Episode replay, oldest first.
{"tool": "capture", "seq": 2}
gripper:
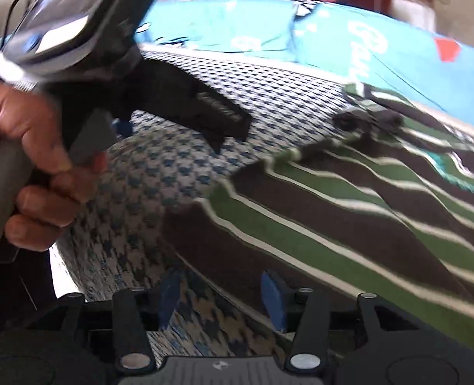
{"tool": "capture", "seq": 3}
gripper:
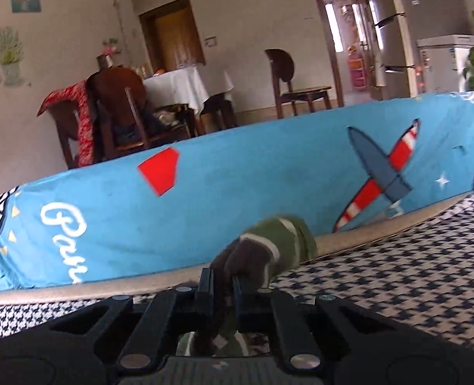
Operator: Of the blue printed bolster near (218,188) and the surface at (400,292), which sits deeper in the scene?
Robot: the blue printed bolster near (218,188)
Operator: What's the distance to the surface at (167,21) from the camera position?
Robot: approx. 3.595 m
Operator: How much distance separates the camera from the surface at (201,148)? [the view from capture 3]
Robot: approx. 0.382 m
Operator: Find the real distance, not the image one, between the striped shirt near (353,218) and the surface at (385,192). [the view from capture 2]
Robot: approx. 0.061 m
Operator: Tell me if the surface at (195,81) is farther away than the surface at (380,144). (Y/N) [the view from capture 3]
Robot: Y
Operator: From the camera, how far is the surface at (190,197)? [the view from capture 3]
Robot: approx. 0.381 m
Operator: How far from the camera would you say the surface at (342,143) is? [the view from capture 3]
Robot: approx. 0.373 m
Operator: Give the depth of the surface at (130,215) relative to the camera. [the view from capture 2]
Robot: approx. 0.232 m
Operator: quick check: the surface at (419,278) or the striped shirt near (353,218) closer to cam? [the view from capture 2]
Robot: the surface at (419,278)
